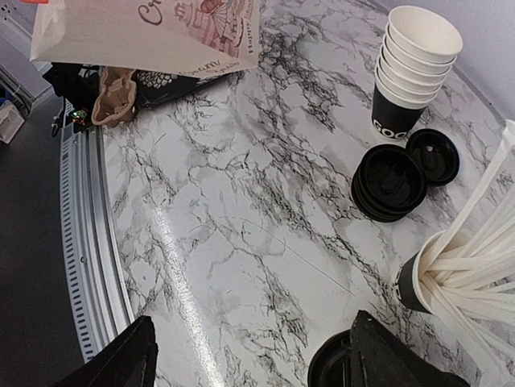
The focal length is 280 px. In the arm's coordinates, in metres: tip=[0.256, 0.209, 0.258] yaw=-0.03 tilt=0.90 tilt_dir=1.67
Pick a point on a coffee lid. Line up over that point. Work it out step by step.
Coffee lid: pixel (328, 372)
Where the gripper would land: (285, 318)
Offset right in the image ≈ 0.040 m
Offset up in the image ≈ -0.047 m
Image right, in the arm's axes = (cos(yaw), sin(yaw)) = (cos(-0.03), sin(-0.03)) = (1.000, -0.030)
Image up, in the arm's axes = (-sin(yaw), cos(yaw)) = (0.030, 1.000)
Move = offset right × image right + offset up × image up = 0.040 × (1.000, -0.030) + (-0.047) × (0.030, 1.000) = (0.039, -0.048) m
New position = tip + move = (0.256, 0.209) + (0.039, -0.048) = (0.295, 0.161) m
Length of the move = √(0.039² + (-0.048)²) = 0.062 m
Lined up before the move (within 0.02 m)? 0.062 ≥ 0.02, so no
